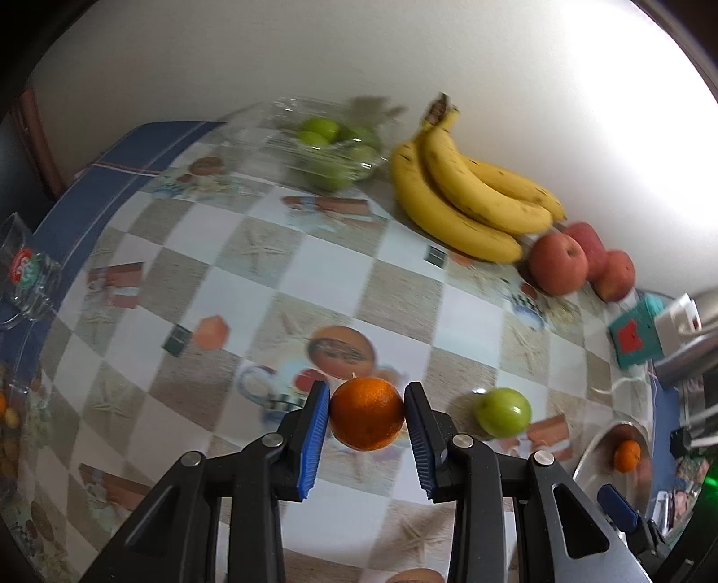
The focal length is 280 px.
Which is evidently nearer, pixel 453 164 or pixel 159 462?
pixel 159 462

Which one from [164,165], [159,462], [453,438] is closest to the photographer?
[453,438]

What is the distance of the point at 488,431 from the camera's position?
0.177 m

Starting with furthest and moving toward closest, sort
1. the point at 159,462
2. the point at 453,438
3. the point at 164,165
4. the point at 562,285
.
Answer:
the point at 164,165
the point at 562,285
the point at 159,462
the point at 453,438

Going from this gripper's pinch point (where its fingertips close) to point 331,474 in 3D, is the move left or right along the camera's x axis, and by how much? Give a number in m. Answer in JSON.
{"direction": "left", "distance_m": 0.022}

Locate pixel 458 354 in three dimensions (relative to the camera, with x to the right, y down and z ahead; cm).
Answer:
(7.8, 3.2, 21.8)

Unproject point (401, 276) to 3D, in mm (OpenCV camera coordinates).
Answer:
(33, -34, 240)

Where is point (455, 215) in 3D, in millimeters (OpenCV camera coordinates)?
(90, -98, 247)

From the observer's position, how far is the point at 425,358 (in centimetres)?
21.3

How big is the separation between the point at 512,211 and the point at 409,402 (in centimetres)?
22.3

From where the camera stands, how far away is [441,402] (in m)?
0.201

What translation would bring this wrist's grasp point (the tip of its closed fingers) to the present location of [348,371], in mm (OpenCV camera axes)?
(-11, 6, 69)

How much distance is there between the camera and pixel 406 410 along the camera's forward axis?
114 millimetres

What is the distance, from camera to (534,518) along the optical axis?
1.80 inches

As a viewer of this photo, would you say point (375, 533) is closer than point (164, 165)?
Yes

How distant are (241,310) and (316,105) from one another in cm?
29.5

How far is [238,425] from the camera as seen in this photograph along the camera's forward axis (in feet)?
0.553

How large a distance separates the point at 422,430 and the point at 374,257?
7.29 inches

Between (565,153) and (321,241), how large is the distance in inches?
13.34

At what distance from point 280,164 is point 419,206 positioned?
0.592 feet

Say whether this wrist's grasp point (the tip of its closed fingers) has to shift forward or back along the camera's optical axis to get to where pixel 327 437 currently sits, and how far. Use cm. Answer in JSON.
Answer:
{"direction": "forward", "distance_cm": 4.7}

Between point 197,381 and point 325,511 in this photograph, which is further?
point 197,381

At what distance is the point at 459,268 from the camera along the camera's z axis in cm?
25.7

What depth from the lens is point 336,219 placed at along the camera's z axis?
257mm

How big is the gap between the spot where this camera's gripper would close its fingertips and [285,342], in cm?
9.3

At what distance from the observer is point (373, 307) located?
0.223m

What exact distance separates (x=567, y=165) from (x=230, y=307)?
433 mm
